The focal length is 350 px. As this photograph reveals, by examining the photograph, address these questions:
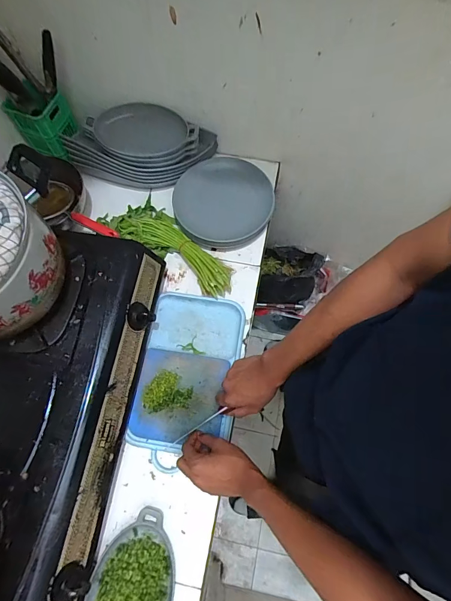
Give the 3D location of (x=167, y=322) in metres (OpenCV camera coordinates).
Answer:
(-0.122, 0.047, 0.718)

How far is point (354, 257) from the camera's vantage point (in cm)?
118.6

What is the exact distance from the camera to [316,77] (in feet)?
2.156

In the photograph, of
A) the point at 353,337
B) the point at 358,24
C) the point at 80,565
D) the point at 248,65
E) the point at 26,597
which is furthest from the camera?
the point at 248,65

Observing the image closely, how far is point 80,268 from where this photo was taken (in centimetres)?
63.5

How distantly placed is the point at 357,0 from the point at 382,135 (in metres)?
0.279

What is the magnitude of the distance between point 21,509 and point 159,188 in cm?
68.4

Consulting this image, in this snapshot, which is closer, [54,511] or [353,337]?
[353,337]

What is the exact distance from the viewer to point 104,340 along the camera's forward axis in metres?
0.605

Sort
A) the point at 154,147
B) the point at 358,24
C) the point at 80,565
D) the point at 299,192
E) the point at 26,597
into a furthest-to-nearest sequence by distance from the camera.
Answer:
the point at 299,192
the point at 154,147
the point at 358,24
the point at 80,565
the point at 26,597

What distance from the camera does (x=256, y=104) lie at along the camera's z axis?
73.2cm

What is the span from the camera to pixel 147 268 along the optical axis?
0.679 m

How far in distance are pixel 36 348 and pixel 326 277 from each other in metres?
0.962

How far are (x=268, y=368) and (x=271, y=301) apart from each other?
0.644 metres

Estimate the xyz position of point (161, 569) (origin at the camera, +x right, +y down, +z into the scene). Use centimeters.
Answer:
(-10.5, 44.3, 56.9)

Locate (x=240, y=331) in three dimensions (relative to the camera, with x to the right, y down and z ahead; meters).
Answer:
(0.030, 0.064, 0.716)

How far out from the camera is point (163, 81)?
0.745m

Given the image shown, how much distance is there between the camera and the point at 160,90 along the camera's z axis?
0.764 metres

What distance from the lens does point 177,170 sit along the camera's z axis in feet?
2.628

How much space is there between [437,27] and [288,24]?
234mm

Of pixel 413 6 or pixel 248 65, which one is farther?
pixel 248 65

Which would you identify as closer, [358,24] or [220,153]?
[358,24]

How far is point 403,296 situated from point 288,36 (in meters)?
0.487
